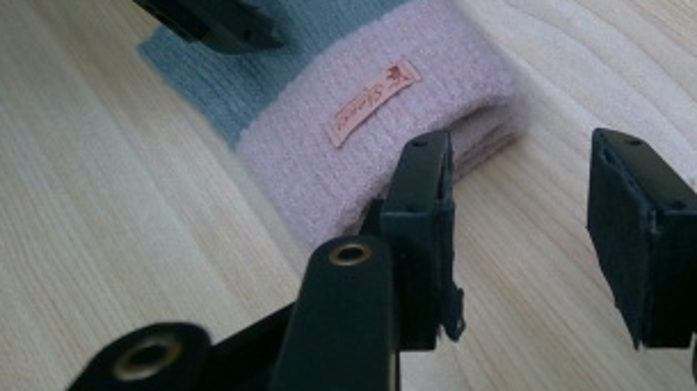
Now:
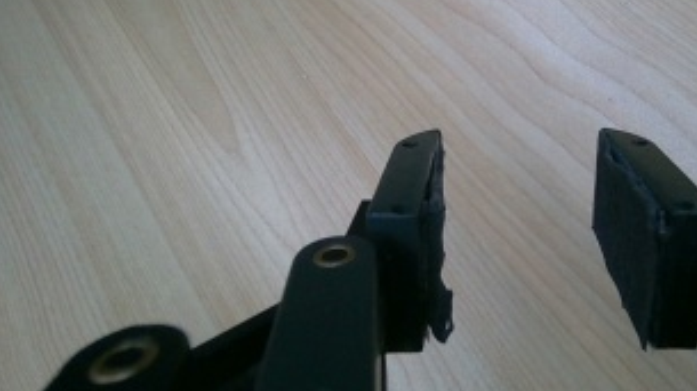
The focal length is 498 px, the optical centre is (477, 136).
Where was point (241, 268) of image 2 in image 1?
[218, 188]
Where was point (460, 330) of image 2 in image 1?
hidden
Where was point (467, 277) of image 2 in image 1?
hidden
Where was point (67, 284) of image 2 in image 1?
[38, 213]
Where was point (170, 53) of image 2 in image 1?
out of view
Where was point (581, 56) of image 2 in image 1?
out of view
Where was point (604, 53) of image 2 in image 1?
out of view
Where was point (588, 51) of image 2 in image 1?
out of view
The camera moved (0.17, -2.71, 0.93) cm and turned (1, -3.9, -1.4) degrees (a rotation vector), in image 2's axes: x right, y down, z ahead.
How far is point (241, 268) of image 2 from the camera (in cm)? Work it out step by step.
Same point in image 1: (218, 188)
Lens distortion: small
Without the rotation = (218, 188) rotated by (-1, 3.9, 1.4) degrees = (258, 189)
Disparity in y = 189 - 268 = -79 px
Pixels from centre = 189 - 136 = 53 px
Depth = (focal length * move down - pixels from centre * move ahead) / disparity = (498 * (-2.71) - 53 * 0.93) / (-79) = (-1349.58 - 49.29) / (-79) = -1398.87 / (-79) = 17.7 cm
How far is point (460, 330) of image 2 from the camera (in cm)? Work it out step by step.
Same point in image 1: hidden, so can't triangulate
Depth ≈ 16.0 cm
